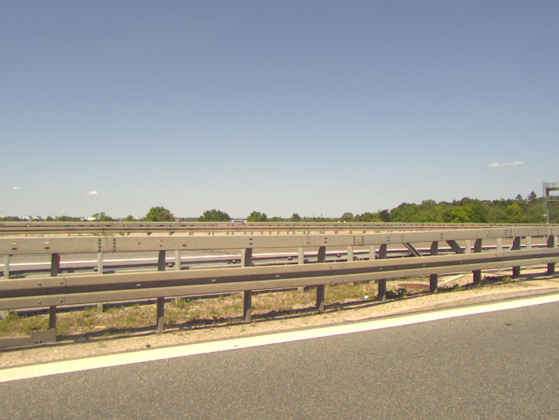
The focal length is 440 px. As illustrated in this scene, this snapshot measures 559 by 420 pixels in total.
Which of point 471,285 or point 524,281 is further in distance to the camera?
point 524,281

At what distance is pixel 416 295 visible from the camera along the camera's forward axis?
25.2 feet

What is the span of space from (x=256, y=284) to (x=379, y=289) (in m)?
2.75

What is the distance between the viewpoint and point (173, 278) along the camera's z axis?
5.32 m

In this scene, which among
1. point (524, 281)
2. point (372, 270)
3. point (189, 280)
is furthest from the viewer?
point (524, 281)

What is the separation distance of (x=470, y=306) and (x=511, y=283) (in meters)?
2.25

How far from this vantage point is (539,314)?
689cm

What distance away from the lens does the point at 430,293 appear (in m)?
7.81

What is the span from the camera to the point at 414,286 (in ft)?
29.7

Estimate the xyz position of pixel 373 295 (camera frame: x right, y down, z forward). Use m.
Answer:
(1.66, 1.47, 8.09)

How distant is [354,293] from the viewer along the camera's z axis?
833 centimetres

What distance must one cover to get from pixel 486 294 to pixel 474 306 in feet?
3.28

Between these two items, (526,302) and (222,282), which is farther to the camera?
(526,302)

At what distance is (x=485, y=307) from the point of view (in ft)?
23.5

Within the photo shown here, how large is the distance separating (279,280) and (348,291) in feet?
8.80

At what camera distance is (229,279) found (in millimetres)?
5726

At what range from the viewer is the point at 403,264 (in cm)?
766

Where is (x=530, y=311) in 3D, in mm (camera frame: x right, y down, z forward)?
(3671, 1438, 6952)

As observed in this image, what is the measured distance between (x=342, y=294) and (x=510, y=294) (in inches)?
114

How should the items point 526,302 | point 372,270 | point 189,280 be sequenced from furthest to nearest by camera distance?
point 526,302
point 372,270
point 189,280

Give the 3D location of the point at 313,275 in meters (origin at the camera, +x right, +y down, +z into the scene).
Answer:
(0.48, 0.92, 6.47)

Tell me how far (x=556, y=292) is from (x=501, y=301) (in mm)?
1540

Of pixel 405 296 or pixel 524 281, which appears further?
pixel 524 281
